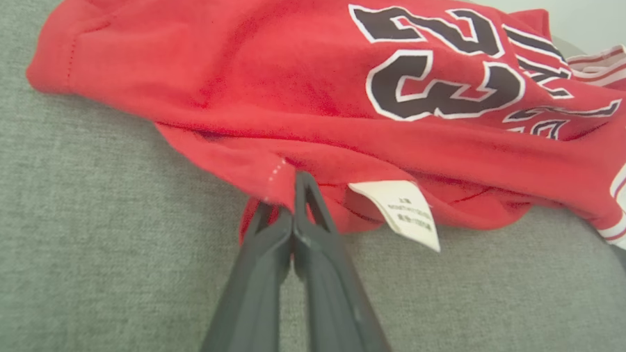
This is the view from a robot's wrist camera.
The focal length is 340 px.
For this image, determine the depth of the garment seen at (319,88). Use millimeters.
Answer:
It's 158 mm away.
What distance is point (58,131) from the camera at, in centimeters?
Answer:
I'd estimate 11.6 cm.
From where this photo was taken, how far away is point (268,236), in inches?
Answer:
About 3.1 in.
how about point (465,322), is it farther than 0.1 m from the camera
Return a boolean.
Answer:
true
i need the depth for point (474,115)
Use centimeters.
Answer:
18.9 cm from the camera.
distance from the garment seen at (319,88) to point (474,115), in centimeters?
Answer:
Close to 9.0 cm.
